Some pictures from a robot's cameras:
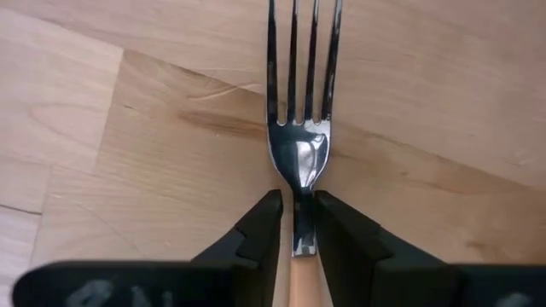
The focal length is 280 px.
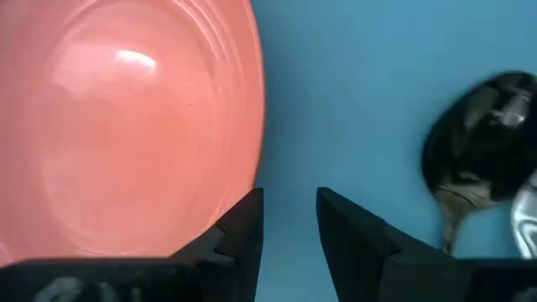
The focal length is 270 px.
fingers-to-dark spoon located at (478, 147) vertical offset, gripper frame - 2.1 centimetres up.
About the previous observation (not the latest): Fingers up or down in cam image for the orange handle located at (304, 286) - Down.
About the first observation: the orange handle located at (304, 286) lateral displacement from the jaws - 0.2 centimetres to the right.
